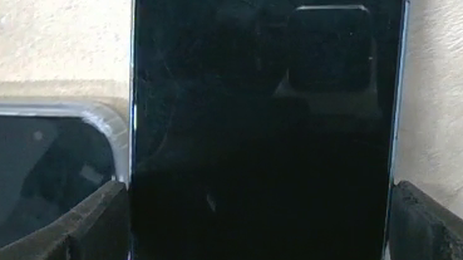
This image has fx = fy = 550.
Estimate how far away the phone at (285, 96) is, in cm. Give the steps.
Real size ≈ 7.0 cm
Endpoints: (130, 92), (398, 99)
Size in pixels = √((398 − 130)² + (99 − 92)²) = 268 px
Distance = focal length × real size ÷ size in pixels = 550 × 7.0 ÷ 268 = 14.4 cm
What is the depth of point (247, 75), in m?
0.142
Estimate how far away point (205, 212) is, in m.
0.149
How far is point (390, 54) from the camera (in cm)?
13.8
